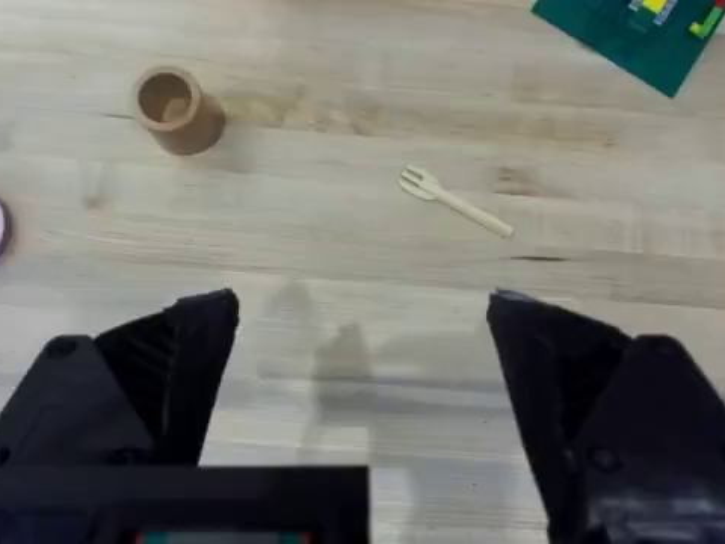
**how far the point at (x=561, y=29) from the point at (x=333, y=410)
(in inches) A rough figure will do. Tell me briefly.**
Best guess: 17 in.

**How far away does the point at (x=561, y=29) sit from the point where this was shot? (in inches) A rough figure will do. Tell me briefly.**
Depth: 21 in.

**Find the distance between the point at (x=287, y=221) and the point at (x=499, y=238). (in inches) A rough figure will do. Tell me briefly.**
I'd say 8 in.

